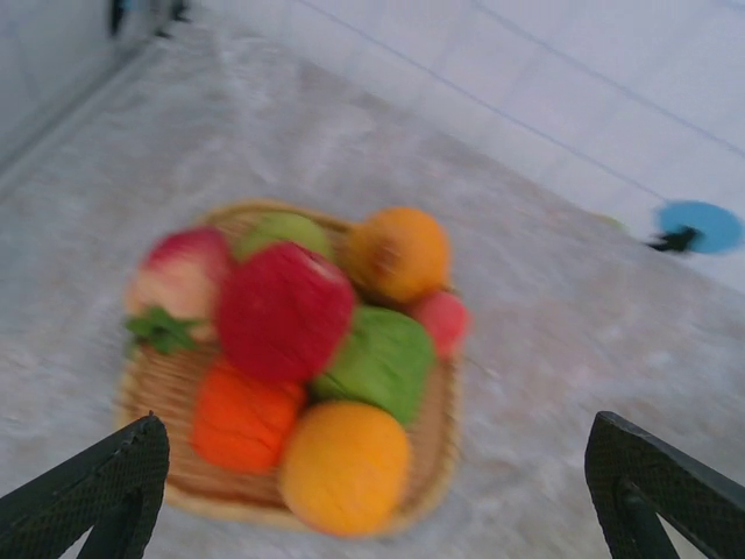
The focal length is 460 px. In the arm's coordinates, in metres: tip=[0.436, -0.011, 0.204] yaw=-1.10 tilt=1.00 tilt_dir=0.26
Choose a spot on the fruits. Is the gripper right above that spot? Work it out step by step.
Fruits: pixel (282, 308)
Going straight down, the gripper lands at: (282, 484)
Offset right in the picture ≈ -0.013 m
Offset up in the picture ≈ 0.065 m
Picture right, in the arm's axes = (cos(yaw), sin(yaw)) = (cos(-1.10), sin(-1.10)) = (0.454, -0.891)
Picture up, in the arm's axes = (-sin(yaw), cos(yaw)) = (0.891, 0.454)
Move = offset right × picture right + offset up × picture up = -0.013 × (0.454, -0.891) + 0.065 × (0.891, 0.454) = (0.052, 0.041) m
Target = tip + move = (0.436, -0.011) + (0.052, 0.041) = (0.488, 0.030) m
Length of the move = √(0.052² + 0.041²) = 0.066 m
Lined up (within 0.02 m)? 0.066 ≥ 0.02, so no
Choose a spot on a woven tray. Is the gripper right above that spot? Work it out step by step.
Woven tray: pixel (437, 467)
Going straight down, the gripper lands at: (282, 484)
Offset right in the picture ≈ 0.097 m
Offset up in the picture ≈ 0.014 m
Picture right, in the arm's axes = (cos(yaw), sin(yaw)) = (cos(-1.10), sin(-1.10)) = (0.454, -0.891)
Picture up, in the arm's axes = (-sin(yaw), cos(yaw)) = (0.891, 0.454)
Move = offset right × picture right + offset up × picture up = 0.097 × (0.454, -0.891) + 0.014 × (0.891, 0.454) = (0.057, -0.080) m
Target = tip + move = (0.436, -0.011) + (0.057, -0.080) = (0.493, -0.091) m
Length of the move = √(0.057² + (-0.080)²) = 0.098 m
Lined up (within 0.02 m)? 0.098 ≥ 0.02, so no
